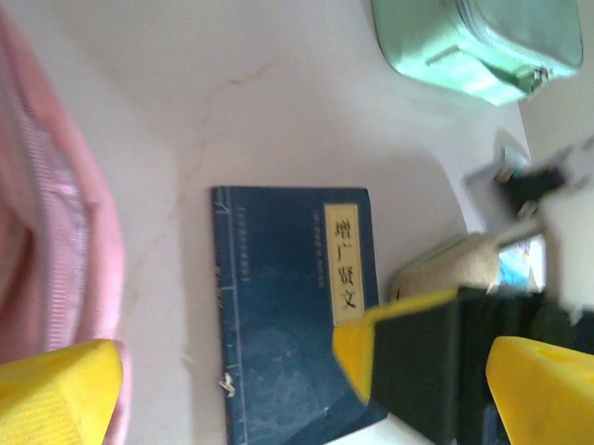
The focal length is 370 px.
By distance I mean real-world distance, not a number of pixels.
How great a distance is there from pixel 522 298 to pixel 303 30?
260mm

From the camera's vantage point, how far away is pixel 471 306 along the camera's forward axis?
14.5cm

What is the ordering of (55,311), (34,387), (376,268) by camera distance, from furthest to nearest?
(376,268) → (55,311) → (34,387)

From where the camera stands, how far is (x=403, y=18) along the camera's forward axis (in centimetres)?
33.1

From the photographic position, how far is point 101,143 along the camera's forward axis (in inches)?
8.14

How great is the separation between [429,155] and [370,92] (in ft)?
0.314

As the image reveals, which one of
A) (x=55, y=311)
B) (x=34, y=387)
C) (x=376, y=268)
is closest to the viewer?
(x=34, y=387)

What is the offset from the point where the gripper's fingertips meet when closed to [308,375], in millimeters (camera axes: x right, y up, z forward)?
(6, -75, 165)

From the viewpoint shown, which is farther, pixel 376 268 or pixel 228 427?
pixel 376 268

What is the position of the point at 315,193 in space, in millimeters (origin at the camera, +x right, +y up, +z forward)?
(13, 22, 275)

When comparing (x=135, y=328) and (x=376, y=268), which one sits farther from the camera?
(x=376, y=268)

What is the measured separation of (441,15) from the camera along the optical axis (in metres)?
0.305

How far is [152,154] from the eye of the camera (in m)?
0.223

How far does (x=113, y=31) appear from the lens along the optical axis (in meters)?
0.217

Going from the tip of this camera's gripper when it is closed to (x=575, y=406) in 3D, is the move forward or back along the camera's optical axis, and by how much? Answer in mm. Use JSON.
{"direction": "back", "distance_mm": 28}

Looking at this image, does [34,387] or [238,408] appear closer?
[34,387]

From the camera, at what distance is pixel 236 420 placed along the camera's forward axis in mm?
228

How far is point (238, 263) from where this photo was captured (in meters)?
0.239

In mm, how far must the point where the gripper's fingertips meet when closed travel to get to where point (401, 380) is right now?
77

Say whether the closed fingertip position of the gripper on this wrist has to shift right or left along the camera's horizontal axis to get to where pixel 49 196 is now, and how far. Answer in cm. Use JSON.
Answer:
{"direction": "left", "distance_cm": 9.1}

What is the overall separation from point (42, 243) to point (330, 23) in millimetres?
293

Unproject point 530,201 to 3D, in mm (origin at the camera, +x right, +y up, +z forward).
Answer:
(106, 9, 164)

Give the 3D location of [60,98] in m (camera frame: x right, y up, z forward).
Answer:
(-0.130, 0.067, 0.198)

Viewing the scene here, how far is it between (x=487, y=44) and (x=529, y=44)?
64mm

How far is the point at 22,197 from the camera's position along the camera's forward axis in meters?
0.125

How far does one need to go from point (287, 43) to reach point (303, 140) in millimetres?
80

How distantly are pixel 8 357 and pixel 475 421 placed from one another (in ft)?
0.573
